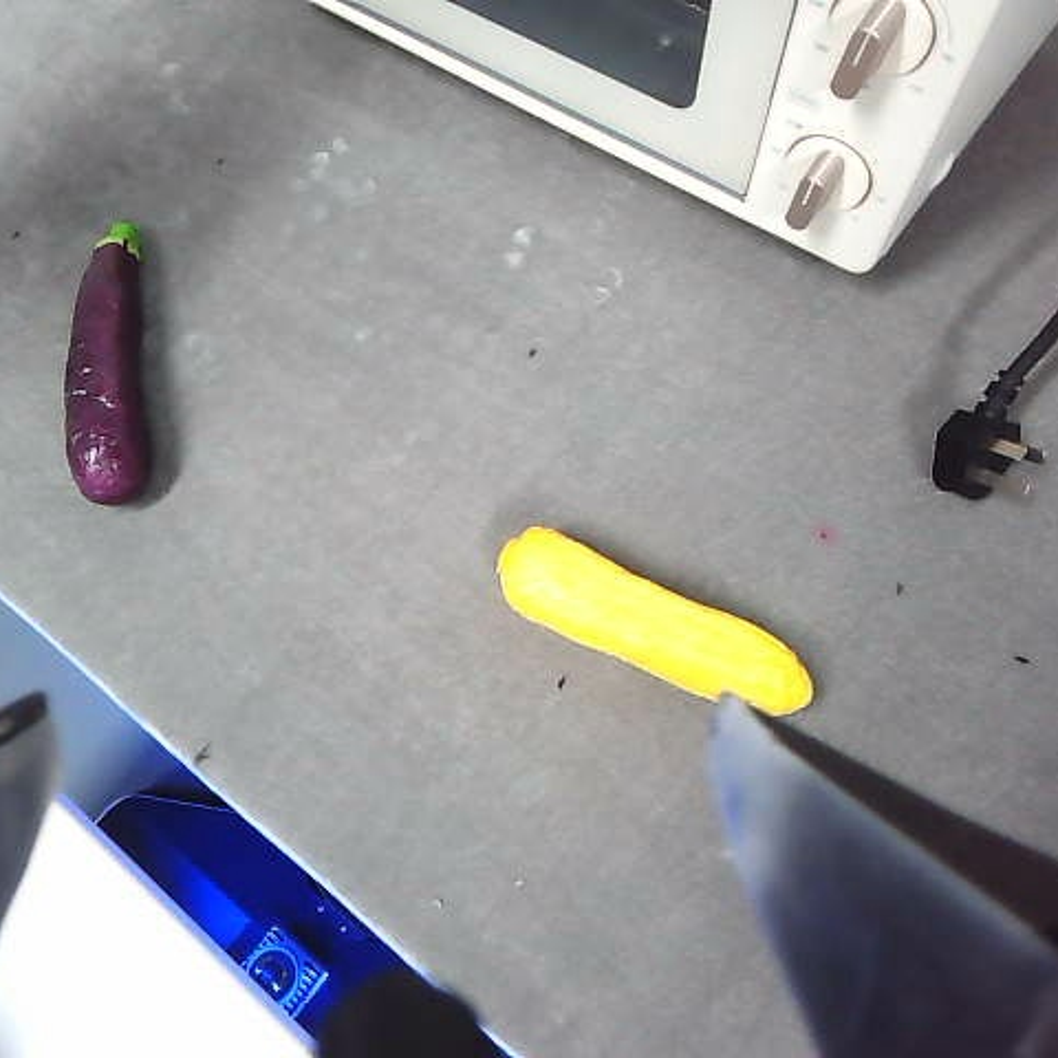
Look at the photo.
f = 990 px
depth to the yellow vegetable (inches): 16.0
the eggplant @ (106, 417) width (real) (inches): 1.3
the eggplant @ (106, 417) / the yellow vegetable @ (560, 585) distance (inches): 8.8
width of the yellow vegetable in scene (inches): 1.3
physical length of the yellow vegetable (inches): 5.2
